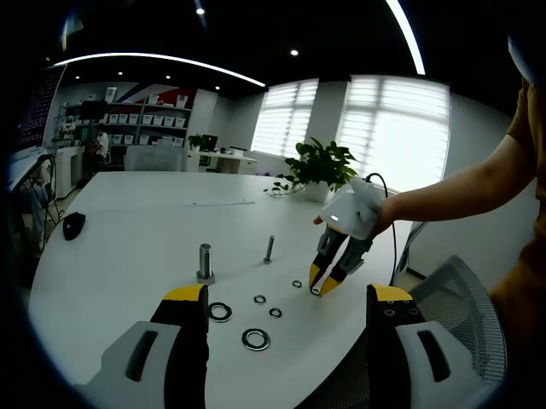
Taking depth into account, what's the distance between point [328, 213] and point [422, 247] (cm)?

243.5

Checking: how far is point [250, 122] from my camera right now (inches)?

189.1

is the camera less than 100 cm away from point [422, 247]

no

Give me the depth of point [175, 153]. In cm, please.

97.5

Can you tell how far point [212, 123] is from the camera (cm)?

520.6

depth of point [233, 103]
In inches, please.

215.3

